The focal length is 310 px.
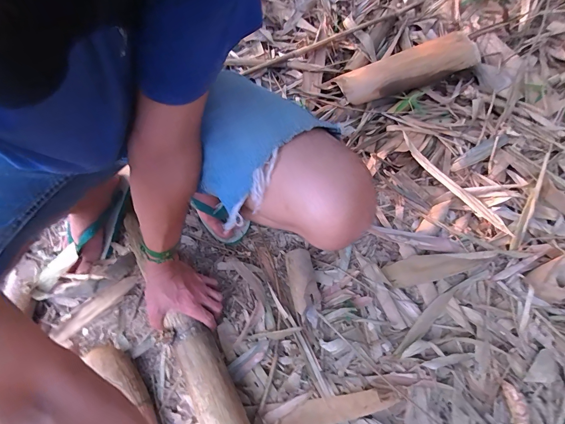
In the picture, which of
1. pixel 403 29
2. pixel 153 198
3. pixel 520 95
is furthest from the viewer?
pixel 403 29

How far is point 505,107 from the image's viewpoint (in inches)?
32.55

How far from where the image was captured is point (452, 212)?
0.691 m

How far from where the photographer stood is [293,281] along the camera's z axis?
592mm

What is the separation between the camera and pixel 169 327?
53.0 centimetres

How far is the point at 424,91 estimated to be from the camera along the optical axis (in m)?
0.864

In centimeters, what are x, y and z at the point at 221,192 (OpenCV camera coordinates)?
(-7.3, -2.3, 37.3)

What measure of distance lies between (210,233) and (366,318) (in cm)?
36.1

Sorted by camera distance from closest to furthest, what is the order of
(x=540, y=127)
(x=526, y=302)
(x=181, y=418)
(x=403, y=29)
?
(x=181, y=418) → (x=526, y=302) → (x=540, y=127) → (x=403, y=29)

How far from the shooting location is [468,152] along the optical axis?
0.750 metres

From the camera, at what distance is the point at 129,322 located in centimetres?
58.5

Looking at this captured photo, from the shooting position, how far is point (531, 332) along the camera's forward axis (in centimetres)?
58.2

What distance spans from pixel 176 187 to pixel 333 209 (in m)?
0.202

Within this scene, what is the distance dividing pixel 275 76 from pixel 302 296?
628mm

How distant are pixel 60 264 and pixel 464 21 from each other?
132.2cm

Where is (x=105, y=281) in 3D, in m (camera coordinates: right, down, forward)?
(-0.343, 0.136, 0.602)

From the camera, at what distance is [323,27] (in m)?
0.923

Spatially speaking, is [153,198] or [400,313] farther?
[400,313]

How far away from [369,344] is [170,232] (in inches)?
15.94

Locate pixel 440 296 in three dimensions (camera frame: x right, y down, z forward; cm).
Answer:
(31.1, 16.7, 61.2)

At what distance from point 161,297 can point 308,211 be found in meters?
0.331

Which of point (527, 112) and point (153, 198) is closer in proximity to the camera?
point (153, 198)

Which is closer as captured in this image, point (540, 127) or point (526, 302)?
point (526, 302)
